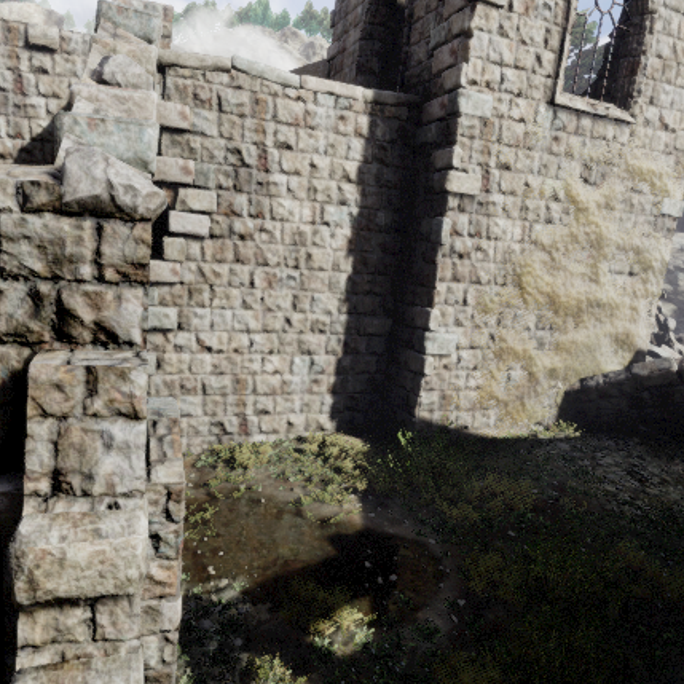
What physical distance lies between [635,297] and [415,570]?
324 inches

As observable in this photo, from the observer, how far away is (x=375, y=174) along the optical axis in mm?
10087

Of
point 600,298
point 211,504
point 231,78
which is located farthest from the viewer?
point 600,298

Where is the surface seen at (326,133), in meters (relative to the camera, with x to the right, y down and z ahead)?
(-0.35, -3.80, 9.50)

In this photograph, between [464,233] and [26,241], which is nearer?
[26,241]

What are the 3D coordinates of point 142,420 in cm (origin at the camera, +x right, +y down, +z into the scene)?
(-138, 54, 336)

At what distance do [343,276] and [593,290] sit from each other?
17.4 feet

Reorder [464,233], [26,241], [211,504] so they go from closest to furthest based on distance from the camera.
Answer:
[26,241] → [211,504] → [464,233]

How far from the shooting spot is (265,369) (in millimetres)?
9811

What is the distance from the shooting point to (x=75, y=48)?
11047mm

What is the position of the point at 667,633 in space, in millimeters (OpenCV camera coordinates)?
(3821, 3492, 6452)

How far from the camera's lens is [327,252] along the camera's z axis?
9.95 metres

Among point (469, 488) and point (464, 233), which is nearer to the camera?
point (469, 488)

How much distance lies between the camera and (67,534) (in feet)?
9.65

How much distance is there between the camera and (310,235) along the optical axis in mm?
9721

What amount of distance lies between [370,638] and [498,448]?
540cm

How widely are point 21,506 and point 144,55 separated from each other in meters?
5.95

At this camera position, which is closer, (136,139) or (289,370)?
(136,139)

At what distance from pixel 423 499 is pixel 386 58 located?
11766 millimetres

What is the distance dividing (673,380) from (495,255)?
439 cm

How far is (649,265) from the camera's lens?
39.1ft

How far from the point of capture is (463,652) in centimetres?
563

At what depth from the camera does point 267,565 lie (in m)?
6.91
